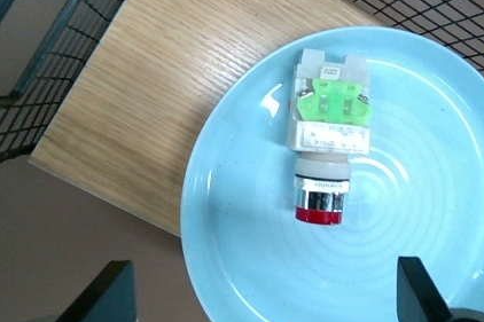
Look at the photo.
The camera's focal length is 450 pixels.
For alignment with the pale blue plate at (x=298, y=295), how should the TCP move sideways and vertically in the tool frame? Answer in a sentence.
To point right at the pale blue plate at (x=298, y=295), I need to shift 12 millimeters to the right and 46 millimeters down.

Determine the axial distance between the fingertips and the pale blue plate at (x=298, y=295). Answer in a sentence.
The forward offset of the pale blue plate at (x=298, y=295) from the gripper's fingertips along the tool axis is 64 millimeters.

